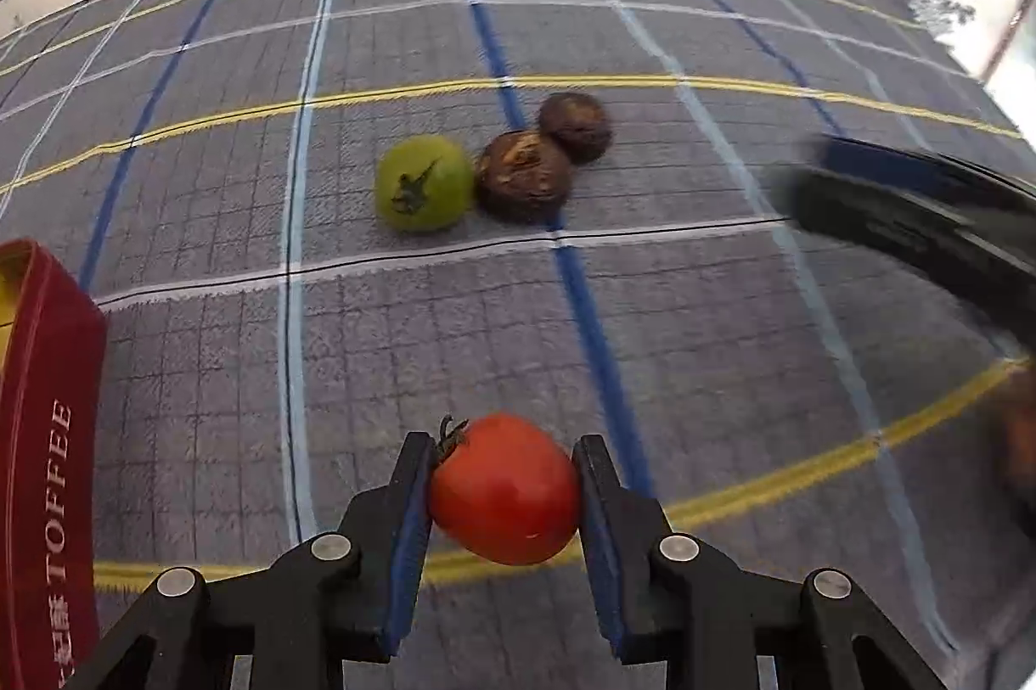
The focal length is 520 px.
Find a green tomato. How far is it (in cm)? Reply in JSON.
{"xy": [425, 180], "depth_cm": 18.0}
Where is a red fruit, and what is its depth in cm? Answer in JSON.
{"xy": [506, 490], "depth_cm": 9.8}
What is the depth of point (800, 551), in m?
0.14
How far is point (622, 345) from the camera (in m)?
0.18
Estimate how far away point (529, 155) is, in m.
0.20
